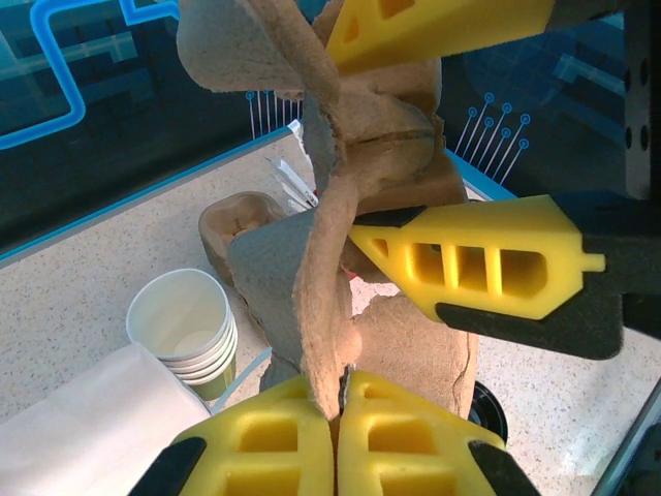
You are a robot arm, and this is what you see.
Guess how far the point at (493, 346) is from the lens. 55 centimetres
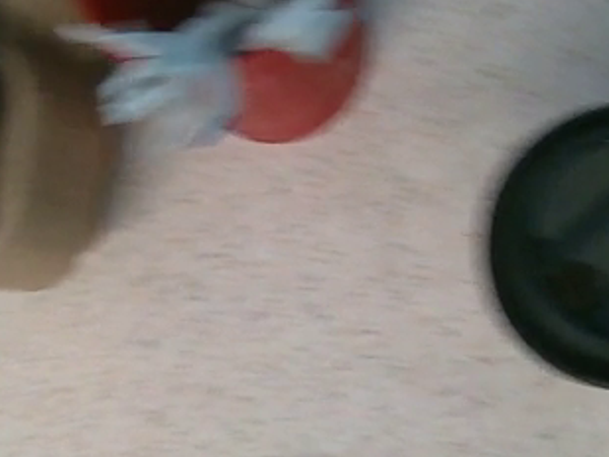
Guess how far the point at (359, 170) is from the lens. 37 centimetres
